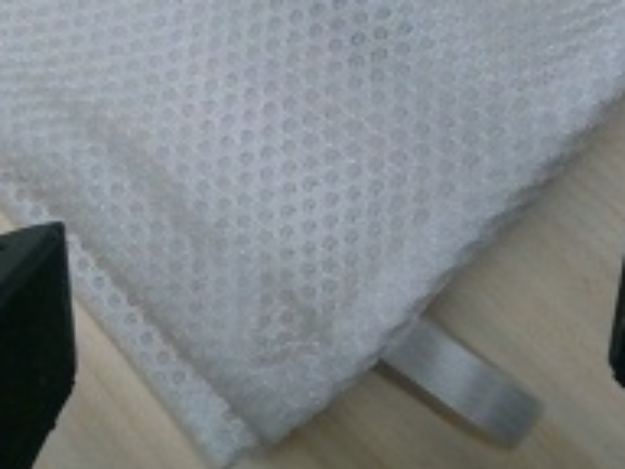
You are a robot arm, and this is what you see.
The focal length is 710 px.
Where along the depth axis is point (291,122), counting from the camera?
14.0 cm

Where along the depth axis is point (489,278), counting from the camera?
13.5 cm

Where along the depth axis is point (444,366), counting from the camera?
13.4 cm

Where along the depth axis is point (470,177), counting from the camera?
13.4 cm

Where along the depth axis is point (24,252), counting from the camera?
8.4 cm

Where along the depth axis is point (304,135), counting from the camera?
13.9 cm

